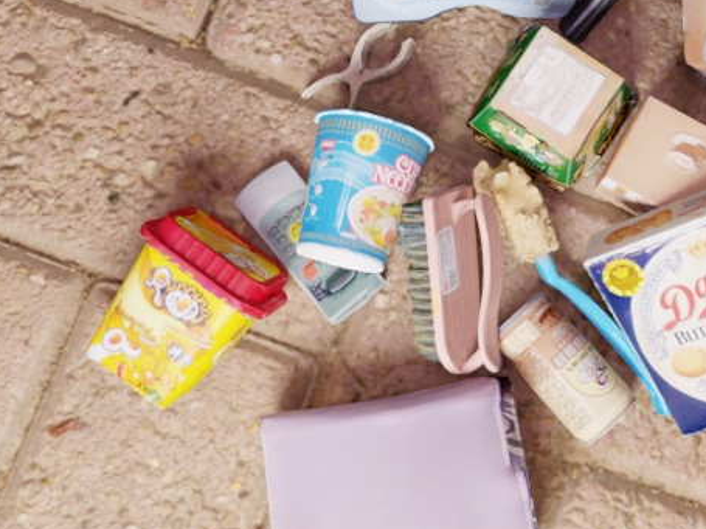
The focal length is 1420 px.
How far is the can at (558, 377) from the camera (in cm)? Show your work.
Edges: (513, 312), (614, 426)
True size across the view: about 12.1 cm
Size in the image = sqrt((614 - 513)^2 + (426 - 312)^2) = 152 px
Depth = focal length * true size / size in the image = 1420 * 12.1 / 152 = 113.0 cm
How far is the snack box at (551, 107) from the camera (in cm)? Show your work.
Edges: (493, 73), (609, 149)
True size across the view: about 11.2 cm
Size in the image = sqrt((609 - 493)^2 + (149 - 73)^2) = 139 px
Depth = focal length * true size / size in the image = 1420 * 11.2 / 139 = 114.4 cm
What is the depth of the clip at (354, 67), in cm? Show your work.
Edges: (308, 98), (388, 23)
True size across the view: about 9.2 cm
Size in the image = sqrt((388 - 308)^2 + (98 - 23)^2) = 110 px
Depth = focal length * true size / size in the image = 1420 * 9.2 / 110 = 118.8 cm
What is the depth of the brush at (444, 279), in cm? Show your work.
Edges: (450, 189), (464, 374)
True size across the view: about 14.5 cm
Size in the image = sqrt((464 - 450)^2 + (374 - 189)^2) = 186 px
Depth = focal length * true size / size in the image = 1420 * 14.5 / 186 = 110.7 cm
